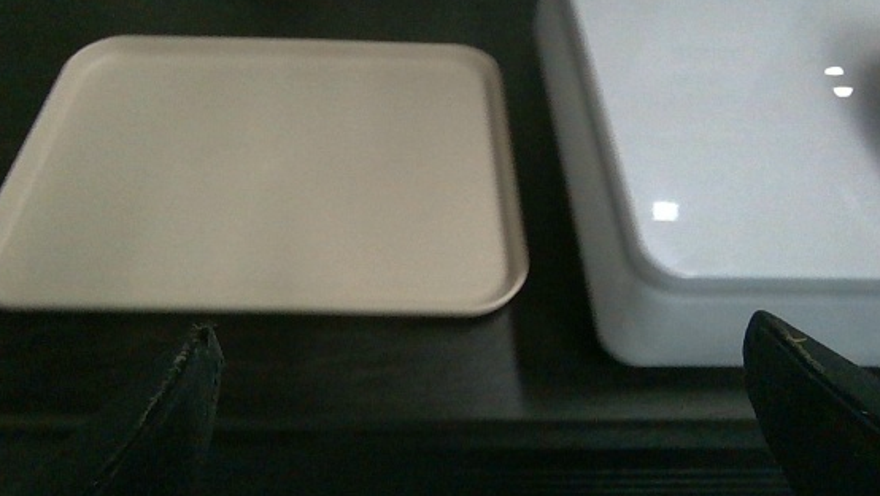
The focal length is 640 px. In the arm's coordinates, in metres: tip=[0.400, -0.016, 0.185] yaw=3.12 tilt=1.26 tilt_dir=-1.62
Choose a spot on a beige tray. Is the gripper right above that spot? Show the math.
Beige tray: pixel (204, 172)
Spot straight below the gripper: below the image
Gap right in the image: about -0.131 m
Gap up in the image: about 0.240 m
Image right, in the arm's axes = (cos(yaw), sin(yaw)) = (cos(3.12), sin(3.12)) = (-1.000, 0.022)
Image up, in the arm's axes = (-sin(yaw), cos(yaw)) = (-0.022, -1.000)
Move = gap right * image right + gap up * image up = -0.131 * (-1.000, 0.022) + 0.240 * (-0.022, -1.000) = (0.126, -0.243) m
Target = tip + move = (0.400, -0.016) + (0.126, -0.243) = (0.526, -0.259) m
Length of the move = sqrt(0.126^2 + (-0.243)^2) = 0.274 m
Lined up (within 0.02 m)? 0.274 >= 0.02, so no
